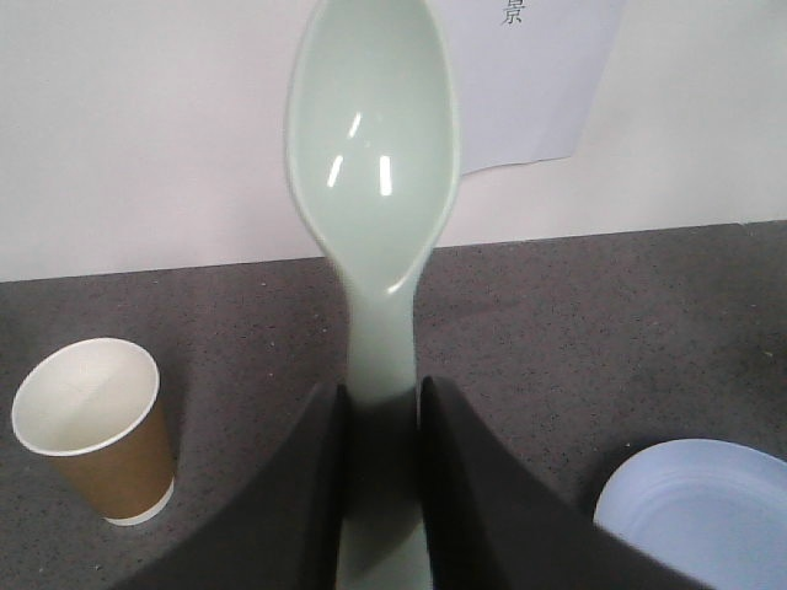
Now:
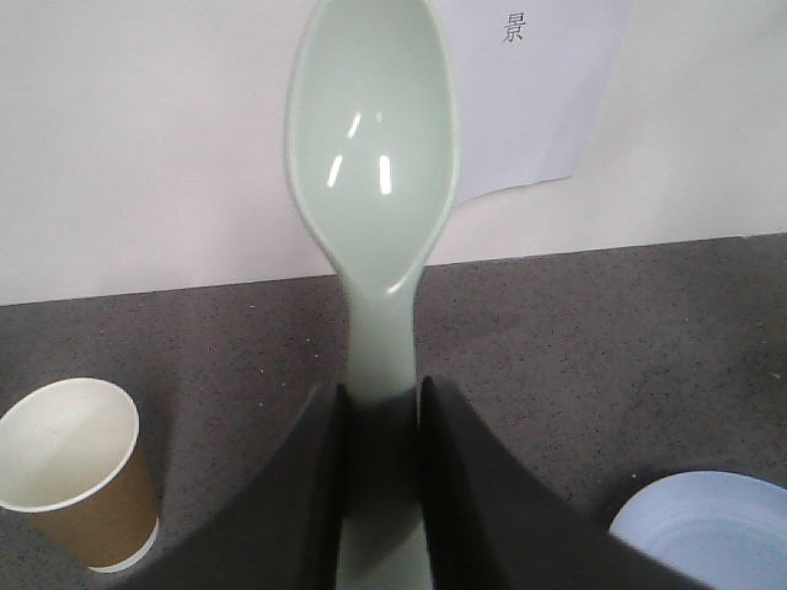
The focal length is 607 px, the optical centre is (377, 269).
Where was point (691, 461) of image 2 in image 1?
[684, 432]
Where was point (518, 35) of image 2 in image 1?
[517, 17]
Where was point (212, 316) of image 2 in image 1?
[224, 293]
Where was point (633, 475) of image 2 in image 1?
[628, 444]
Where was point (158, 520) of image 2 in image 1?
[173, 478]
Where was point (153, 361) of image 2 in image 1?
[168, 334]
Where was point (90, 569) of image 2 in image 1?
[109, 522]
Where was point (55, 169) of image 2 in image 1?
[77, 147]
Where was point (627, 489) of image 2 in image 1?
[621, 456]
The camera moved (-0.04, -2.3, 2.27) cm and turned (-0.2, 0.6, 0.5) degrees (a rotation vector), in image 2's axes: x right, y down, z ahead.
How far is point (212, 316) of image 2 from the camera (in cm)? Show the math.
Same point in image 1: (224, 293)
Lens distortion: small
With the camera's turn undone = (224, 293) rotated by (0.2, -0.6, -0.5) degrees = (217, 292)
Shift in y = 292 - 316 = -24 px
Pixels from centre = 292 - 269 = 23 px
Depth = (focal length * move down - pixels from centre * move ahead) / shift = (607 * (-2.3) - 23 * 2.27) / (-24) = (-1396.1 - 52.21) / (-24) = -1448.31 / (-24) = 60.3 cm
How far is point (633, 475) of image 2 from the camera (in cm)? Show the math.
Same point in image 1: (628, 444)
Lens distortion: small
With the camera's turn undone = (628, 444) rotated by (0.2, -0.6, -0.5) degrees = (622, 439)
Shift in y = 439 - 475 = -36 px
Pixels from centre = 439 - 269 = 170 px
Depth = (focal length * move down - pixels from centre * move ahead) / shift = (607 * (-2.3) - 170 * 2.27) / (-36) = (-1396.1 - 385.9) / (-36) = -1782 / (-36) = 49.5 cm
